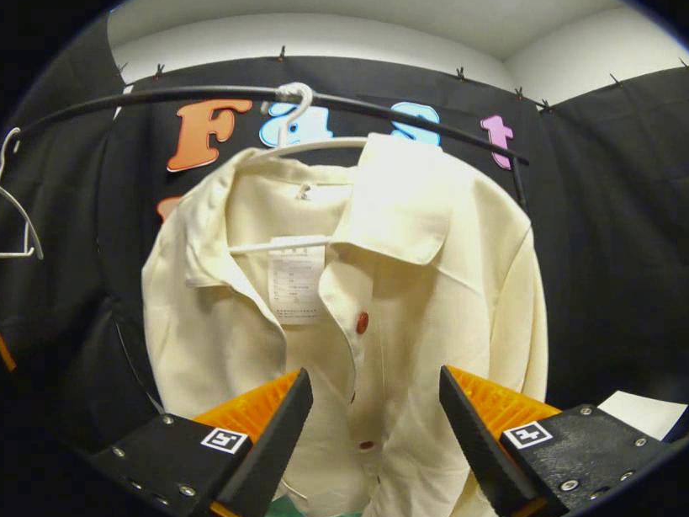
Query: I'd like the distance from the camera to the shirt located at 418,279. [centimeters]
Result: 18.4 centimetres from the camera.
Query: Along the viewing direction, how far away is the spot at 599,276? [centimeters]
Result: It's 82.0 centimetres away.
Query: Report the depth value at the spot at 409,221. [centimeters]
Result: 17.7 centimetres from the camera.
